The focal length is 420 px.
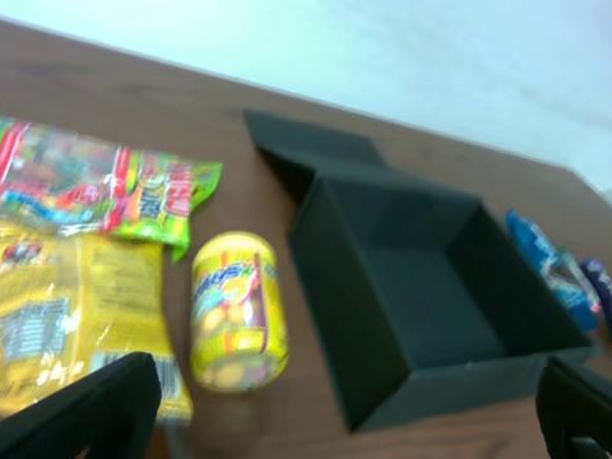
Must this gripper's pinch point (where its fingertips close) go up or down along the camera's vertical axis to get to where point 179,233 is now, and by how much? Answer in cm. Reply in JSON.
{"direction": "up", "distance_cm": 3.1}

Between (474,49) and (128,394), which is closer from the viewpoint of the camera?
(128,394)

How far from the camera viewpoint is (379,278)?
0.40 metres

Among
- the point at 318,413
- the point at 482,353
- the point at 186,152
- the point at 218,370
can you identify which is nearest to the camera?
the point at 218,370

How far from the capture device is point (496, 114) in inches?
30.80

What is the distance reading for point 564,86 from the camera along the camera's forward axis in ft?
2.52

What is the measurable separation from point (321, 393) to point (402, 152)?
17.67 inches

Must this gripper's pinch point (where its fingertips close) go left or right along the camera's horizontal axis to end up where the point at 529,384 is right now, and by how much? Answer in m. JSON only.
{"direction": "right", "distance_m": 0.168}

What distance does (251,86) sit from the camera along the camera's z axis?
60.8 centimetres

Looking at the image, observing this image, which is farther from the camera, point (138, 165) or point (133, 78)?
point (133, 78)

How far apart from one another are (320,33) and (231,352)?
0.52 m

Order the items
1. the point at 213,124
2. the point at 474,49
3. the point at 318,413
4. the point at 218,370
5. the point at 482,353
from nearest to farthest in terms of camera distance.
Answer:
1. the point at 218,370
2. the point at 318,413
3. the point at 482,353
4. the point at 213,124
5. the point at 474,49

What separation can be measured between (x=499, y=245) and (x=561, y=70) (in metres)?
0.55

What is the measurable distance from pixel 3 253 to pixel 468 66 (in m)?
0.70

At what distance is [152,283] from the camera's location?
0.26 meters

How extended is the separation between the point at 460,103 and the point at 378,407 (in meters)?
0.65

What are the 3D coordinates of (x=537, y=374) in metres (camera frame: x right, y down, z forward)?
(0.174, 0.109, 0.294)

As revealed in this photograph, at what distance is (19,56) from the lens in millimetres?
449

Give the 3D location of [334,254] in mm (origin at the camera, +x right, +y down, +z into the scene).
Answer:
(22, 18, 308)

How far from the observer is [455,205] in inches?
16.27

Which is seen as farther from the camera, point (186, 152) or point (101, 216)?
point (186, 152)

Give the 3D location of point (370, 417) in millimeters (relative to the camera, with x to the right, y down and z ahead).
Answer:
(41, 118, 256)

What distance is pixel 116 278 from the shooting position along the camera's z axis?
0.24 m

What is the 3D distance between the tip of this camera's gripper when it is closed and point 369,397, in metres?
0.18

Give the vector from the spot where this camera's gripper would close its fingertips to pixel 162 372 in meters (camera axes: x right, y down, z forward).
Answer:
(-0.081, 0.040, 0.125)

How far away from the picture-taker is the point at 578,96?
0.79 meters

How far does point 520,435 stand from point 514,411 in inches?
0.82
